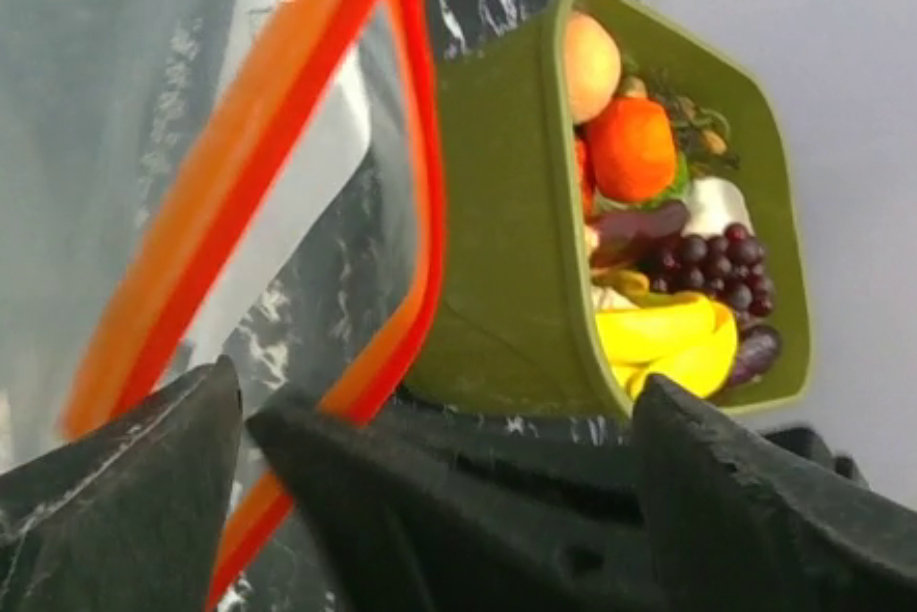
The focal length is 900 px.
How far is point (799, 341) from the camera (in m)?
0.76
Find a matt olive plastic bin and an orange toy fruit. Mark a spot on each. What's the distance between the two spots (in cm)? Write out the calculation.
Matt olive plastic bin: pixel (511, 362), depth: about 52.5 cm
Orange toy fruit: pixel (631, 150), depth: about 60.4 cm
Offset in the image plane: about 16.0 cm
Depth offset = 60.4 - 52.5 = 7.9 cm
Total distance = sqrt(offset in the image plane^2 + depth offset^2) = sqrt(16.0^2 + 7.9^2) = 17.8 cm
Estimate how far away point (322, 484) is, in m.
0.20
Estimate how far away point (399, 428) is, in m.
0.20
